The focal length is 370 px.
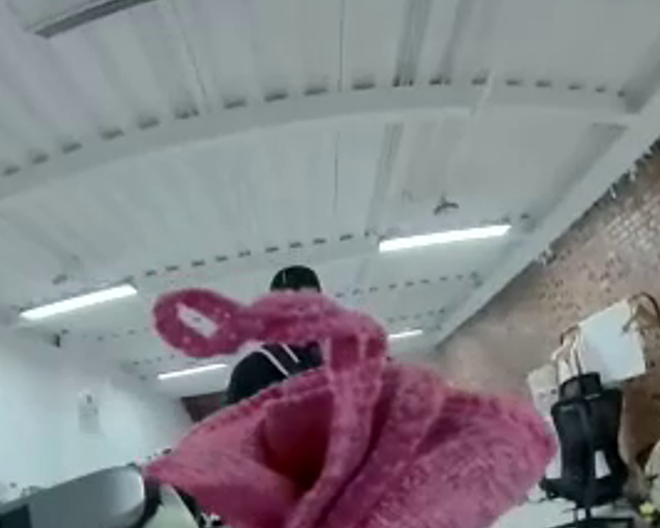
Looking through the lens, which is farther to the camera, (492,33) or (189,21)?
(492,33)

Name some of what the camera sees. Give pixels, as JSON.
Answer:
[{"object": "cloth", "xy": [336, 489]}]

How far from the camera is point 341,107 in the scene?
86.34 inches

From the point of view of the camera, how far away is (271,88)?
212.9cm

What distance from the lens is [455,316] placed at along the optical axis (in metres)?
5.963

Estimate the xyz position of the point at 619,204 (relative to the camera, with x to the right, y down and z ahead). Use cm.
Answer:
(224.7, -56.9, 261.9)

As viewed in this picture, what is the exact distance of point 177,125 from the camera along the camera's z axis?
2145 mm

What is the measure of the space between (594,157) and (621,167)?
0.474m

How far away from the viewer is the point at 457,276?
528.2cm

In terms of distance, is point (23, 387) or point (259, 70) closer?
point (259, 70)

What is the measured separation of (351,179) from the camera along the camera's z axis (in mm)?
3034

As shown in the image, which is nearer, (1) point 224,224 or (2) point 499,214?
(1) point 224,224

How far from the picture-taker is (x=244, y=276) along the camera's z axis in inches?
147.33

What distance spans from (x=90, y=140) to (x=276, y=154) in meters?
1.206

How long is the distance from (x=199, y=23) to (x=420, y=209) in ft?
8.044

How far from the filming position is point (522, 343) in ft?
13.581

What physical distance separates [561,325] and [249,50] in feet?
11.540

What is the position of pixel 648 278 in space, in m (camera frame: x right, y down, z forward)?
(2.342, -0.014, 2.341)
